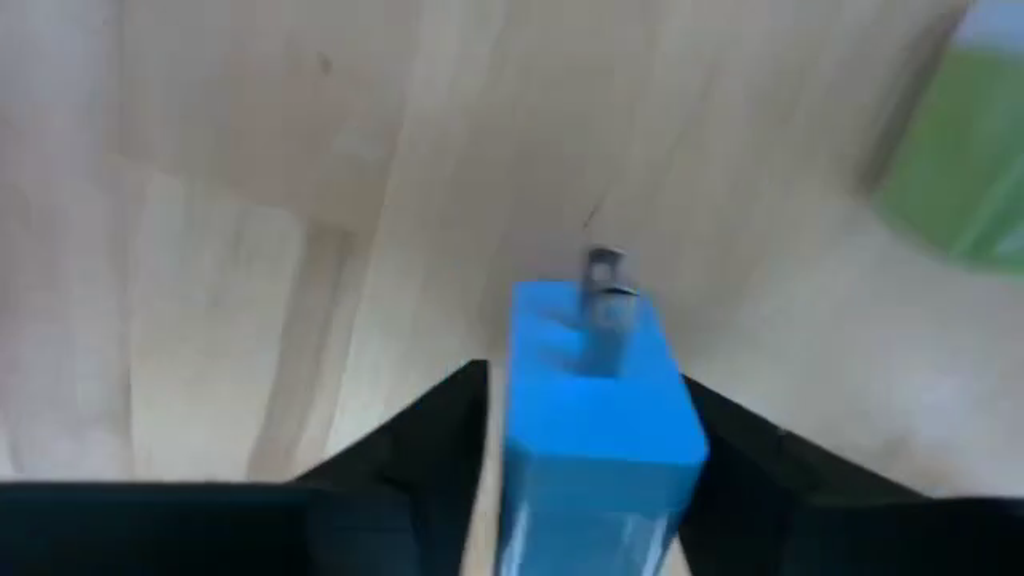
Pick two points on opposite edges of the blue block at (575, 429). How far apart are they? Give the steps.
Physical span ~ 2.7 cm
Opposite edges: (506, 427), (704, 435)
Span in the image = sqrt((704 - 506)**2 + (435 - 427)**2) = 198 px
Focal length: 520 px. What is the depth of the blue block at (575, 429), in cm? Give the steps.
Distance from the camera = focal length * physical span / span in the image = 520 * 2.7 / 198 = 7.1 cm
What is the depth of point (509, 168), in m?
0.094
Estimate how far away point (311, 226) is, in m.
0.100
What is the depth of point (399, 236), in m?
0.101
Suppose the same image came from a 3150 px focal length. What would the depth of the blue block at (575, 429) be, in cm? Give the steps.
Distance from the camera = focal length * physical span / span in the image = 3150 * 2.7 / 198 = 43.0 cm
